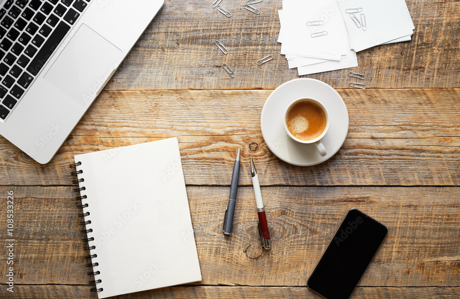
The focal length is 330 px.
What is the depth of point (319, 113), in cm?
50.1
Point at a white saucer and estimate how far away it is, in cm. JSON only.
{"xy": [278, 125], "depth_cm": 51.9}
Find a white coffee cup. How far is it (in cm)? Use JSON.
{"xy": [318, 138], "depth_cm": 47.8}
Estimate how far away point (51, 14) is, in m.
0.50
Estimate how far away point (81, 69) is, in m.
0.51
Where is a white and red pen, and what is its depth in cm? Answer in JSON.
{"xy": [260, 209], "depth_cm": 51.6}
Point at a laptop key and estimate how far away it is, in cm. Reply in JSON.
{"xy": [48, 48], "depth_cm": 50.3}
